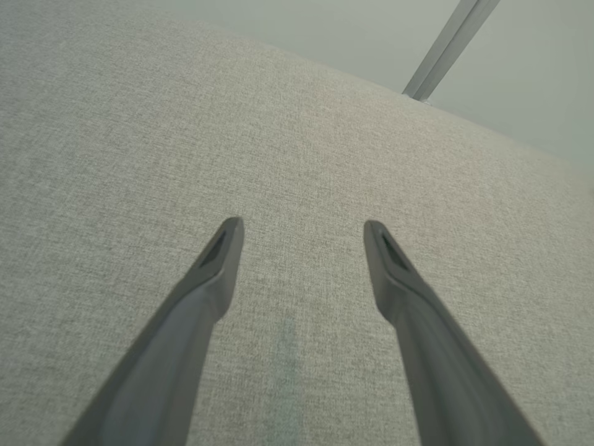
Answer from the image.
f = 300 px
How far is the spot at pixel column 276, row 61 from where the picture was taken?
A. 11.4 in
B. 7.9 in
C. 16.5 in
A. 11.4 in
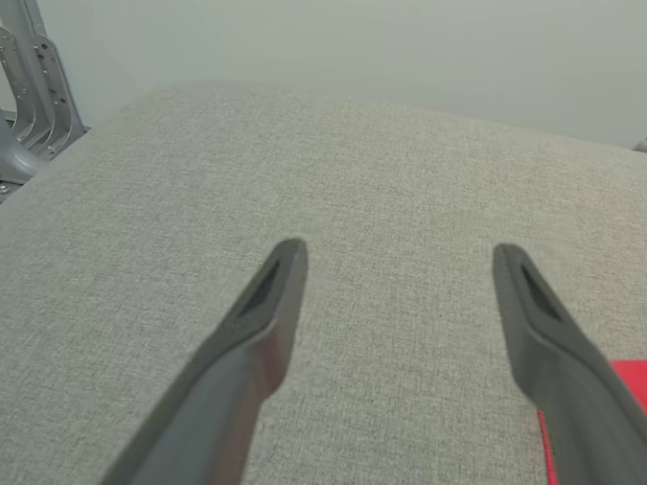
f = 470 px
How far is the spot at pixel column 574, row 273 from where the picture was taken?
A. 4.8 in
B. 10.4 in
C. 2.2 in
B. 10.4 in
